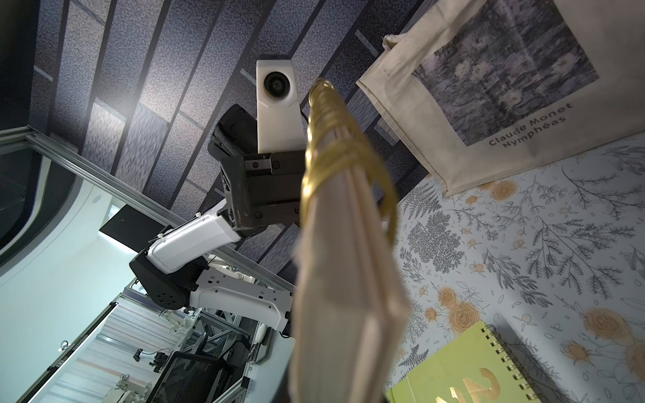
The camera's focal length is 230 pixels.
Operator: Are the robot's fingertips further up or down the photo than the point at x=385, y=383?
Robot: up
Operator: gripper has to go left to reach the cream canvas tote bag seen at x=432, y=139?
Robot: no
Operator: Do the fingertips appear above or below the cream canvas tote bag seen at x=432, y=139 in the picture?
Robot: below
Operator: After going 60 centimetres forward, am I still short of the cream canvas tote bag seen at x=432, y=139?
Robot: no
